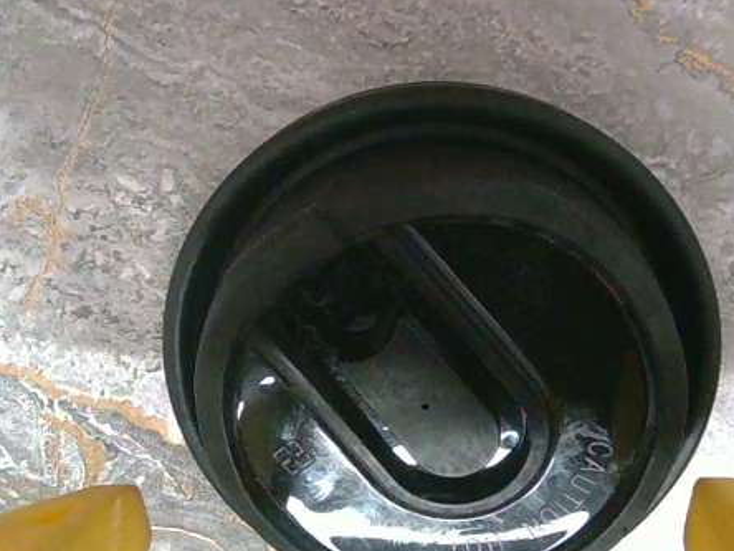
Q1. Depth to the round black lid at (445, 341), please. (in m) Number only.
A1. 0.093

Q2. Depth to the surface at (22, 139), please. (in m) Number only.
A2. 0.107

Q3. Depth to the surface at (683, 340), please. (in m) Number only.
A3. 0.102

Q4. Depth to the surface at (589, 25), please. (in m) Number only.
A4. 0.093

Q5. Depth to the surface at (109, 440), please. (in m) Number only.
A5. 0.124

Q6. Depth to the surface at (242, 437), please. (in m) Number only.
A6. 0.103

